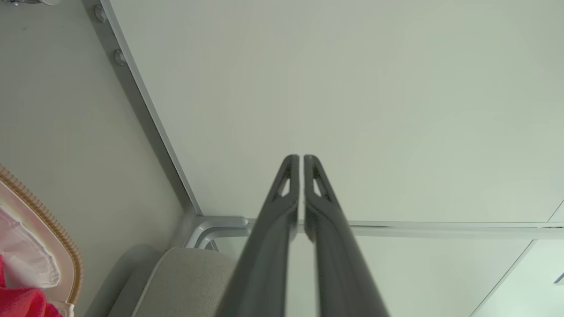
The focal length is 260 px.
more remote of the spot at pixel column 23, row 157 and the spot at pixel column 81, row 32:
the spot at pixel column 81, row 32
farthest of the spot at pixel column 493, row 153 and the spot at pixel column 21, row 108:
the spot at pixel column 493, row 153
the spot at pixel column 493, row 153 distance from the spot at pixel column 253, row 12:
66.2 centimeters
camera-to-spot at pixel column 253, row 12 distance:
49.7 centimeters
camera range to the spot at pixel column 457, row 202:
76.2 centimeters
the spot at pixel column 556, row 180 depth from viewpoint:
65.6 centimeters
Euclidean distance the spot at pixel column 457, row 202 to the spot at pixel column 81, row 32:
106.1 centimeters
